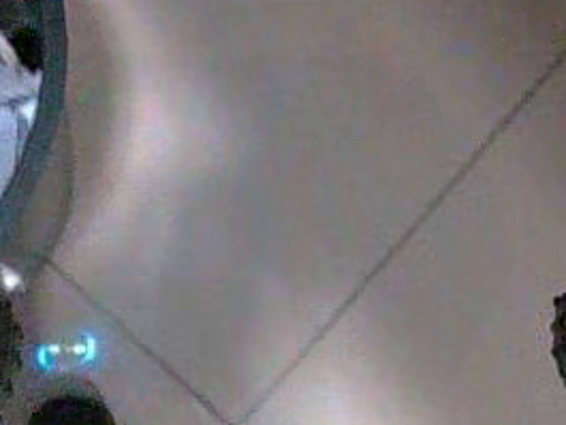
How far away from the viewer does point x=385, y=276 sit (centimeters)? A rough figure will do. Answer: About 59 centimeters
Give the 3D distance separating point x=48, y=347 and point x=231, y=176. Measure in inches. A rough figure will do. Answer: About 7 inches
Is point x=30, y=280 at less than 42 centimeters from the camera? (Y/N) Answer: N
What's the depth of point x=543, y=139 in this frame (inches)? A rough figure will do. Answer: About 24 inches
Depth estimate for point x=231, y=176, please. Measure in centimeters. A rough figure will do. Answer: About 58 centimeters
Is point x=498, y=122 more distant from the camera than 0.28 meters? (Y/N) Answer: Y
